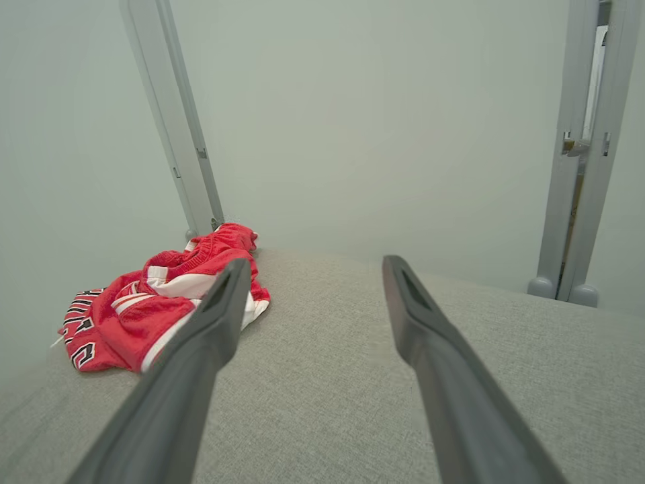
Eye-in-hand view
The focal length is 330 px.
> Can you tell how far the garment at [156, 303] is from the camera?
about 0.344 m
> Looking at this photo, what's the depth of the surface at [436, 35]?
about 0.583 m
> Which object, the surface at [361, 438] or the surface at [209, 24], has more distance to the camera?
the surface at [209, 24]
